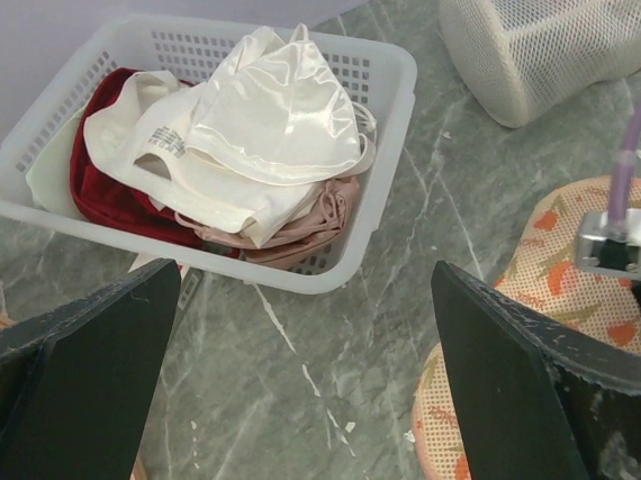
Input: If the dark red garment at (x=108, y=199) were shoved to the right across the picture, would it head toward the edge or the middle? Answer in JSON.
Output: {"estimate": "the middle"}
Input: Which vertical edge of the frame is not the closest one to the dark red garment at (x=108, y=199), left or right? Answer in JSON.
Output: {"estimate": "right"}
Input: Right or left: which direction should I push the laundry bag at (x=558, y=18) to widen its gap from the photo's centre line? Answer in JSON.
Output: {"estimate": "right"}
